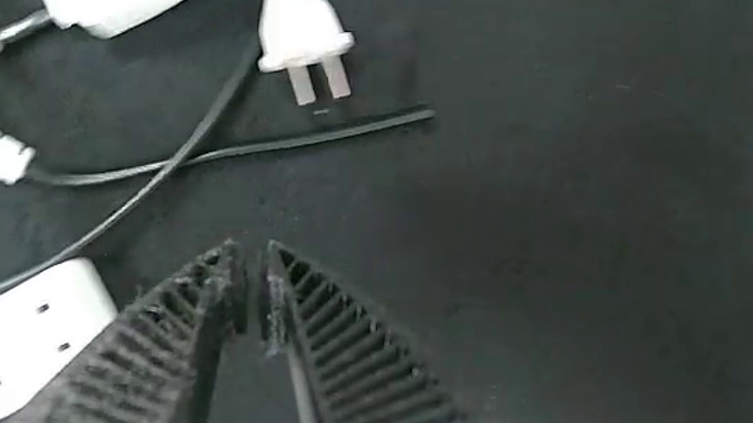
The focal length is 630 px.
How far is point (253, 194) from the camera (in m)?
0.200
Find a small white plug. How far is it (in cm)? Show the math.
Position in the image: (301, 31)
Edges: (261, 23), (339, 19)
Span in the image = √((339 - 261)² + (23 - 19)²) = 78 px
Real span ≈ 2.4 cm
Distance = focal length × real span / span in the image = 630 × 2.4 / 78 = 19.4 cm
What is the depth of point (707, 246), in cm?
20.5
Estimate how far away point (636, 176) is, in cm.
20.6
